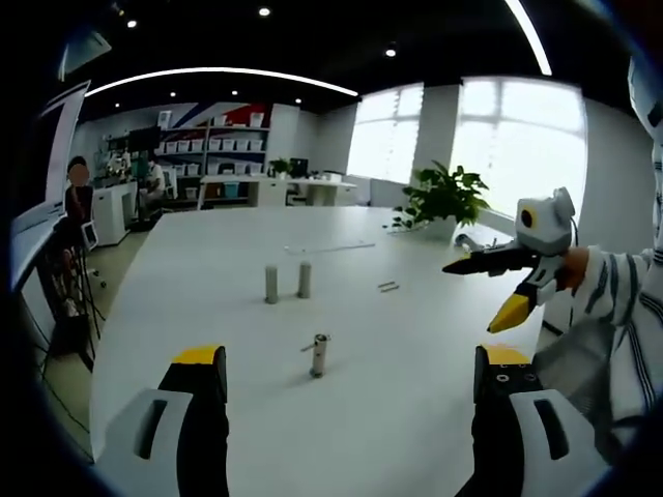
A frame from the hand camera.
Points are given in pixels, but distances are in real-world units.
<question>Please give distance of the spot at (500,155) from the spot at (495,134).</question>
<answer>Looks like 28.8 cm.</answer>
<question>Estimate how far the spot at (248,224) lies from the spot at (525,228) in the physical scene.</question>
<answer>Close to 80.9 cm.</answer>
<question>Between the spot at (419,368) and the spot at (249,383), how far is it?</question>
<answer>~22.2 cm</answer>
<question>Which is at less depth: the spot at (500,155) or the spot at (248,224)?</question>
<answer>The spot at (248,224), I think.</answer>
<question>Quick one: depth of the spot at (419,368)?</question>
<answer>26.3 cm or so.</answer>
